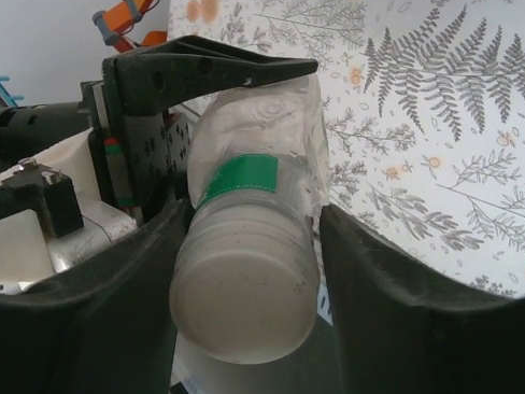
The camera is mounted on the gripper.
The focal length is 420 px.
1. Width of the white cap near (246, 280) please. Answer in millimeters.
About 37 mm
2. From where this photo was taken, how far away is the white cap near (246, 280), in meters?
About 0.103 m
